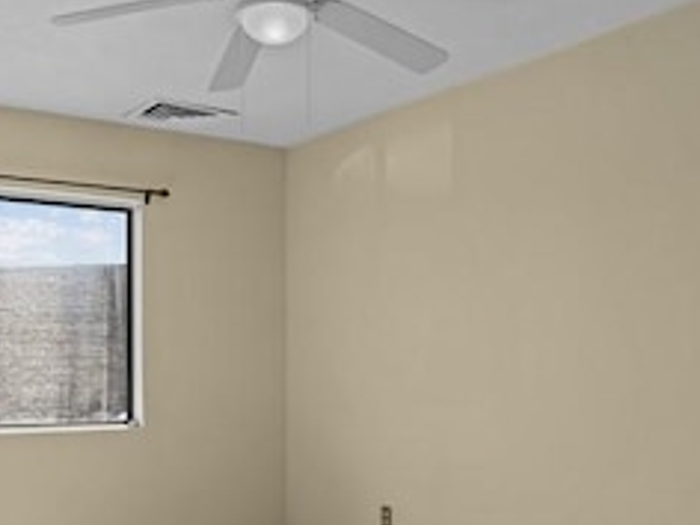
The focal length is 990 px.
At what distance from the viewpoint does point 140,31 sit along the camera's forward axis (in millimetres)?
3667

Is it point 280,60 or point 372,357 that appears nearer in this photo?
point 280,60

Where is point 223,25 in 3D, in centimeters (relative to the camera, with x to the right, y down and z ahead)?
(-47, -85, 367)

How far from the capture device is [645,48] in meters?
3.78

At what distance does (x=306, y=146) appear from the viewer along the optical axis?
549 cm

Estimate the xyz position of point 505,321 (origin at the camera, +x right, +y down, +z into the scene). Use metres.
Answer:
(0.64, 0.26, 4.25)

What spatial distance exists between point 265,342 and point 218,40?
2.08 metres

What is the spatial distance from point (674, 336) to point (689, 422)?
11.9 inches

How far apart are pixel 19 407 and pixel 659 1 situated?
10.6 feet

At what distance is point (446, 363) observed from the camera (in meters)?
4.52

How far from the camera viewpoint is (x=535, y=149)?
4.17m

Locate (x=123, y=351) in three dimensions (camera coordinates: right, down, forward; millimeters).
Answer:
(-1186, 464, 5054)

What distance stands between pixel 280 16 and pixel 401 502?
103 inches

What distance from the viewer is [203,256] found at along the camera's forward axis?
206 inches

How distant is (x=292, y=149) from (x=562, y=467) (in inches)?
96.8

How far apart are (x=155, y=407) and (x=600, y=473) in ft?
7.49

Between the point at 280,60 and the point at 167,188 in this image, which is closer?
the point at 280,60

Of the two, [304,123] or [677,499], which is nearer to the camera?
[677,499]

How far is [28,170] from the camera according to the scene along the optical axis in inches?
184

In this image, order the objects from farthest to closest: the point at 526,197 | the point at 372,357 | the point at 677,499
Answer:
the point at 372,357
the point at 526,197
the point at 677,499

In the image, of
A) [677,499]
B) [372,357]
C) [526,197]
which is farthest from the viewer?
[372,357]

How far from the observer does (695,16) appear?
363 centimetres

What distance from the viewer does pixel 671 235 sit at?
3646mm
